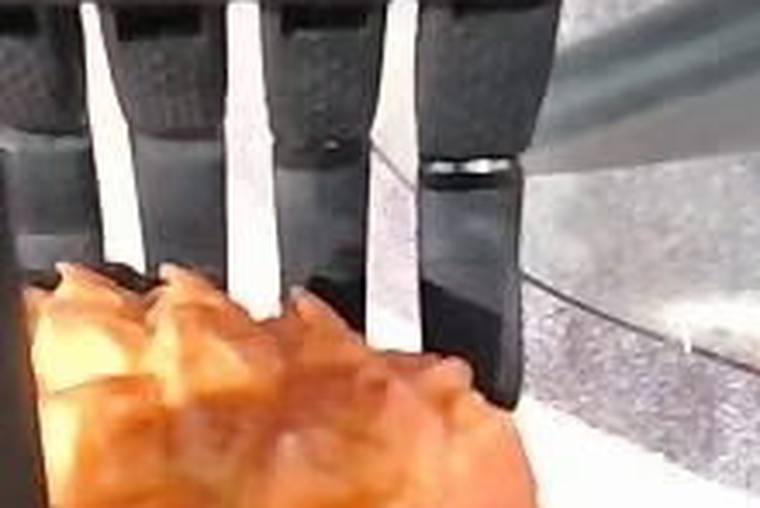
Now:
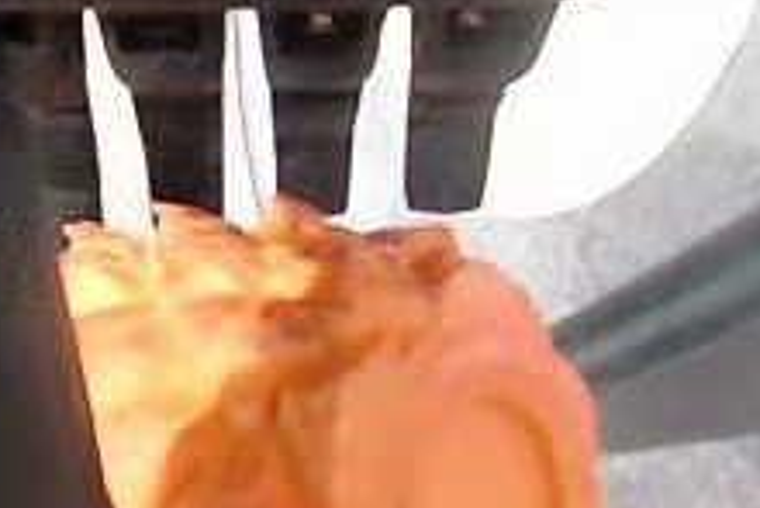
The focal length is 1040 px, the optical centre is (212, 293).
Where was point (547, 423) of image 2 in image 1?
moved
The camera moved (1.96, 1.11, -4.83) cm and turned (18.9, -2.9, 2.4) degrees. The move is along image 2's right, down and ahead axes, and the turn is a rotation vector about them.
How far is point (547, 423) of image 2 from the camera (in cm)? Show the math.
Match in image 1: it moved, so can't triangulate
Depth ≈ 12.7 cm
